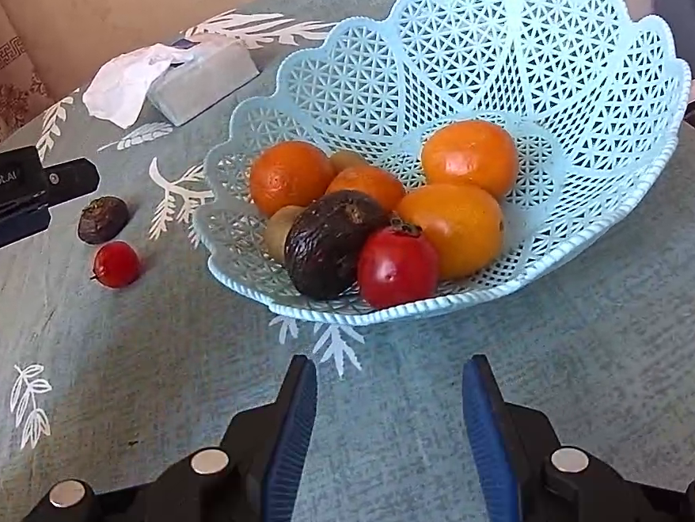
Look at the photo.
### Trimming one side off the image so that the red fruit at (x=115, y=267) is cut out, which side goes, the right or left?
left

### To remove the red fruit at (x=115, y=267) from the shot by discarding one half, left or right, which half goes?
left

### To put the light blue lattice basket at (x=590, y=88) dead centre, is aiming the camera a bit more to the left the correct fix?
no

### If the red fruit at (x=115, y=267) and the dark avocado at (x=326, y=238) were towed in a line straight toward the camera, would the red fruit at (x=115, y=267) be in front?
no

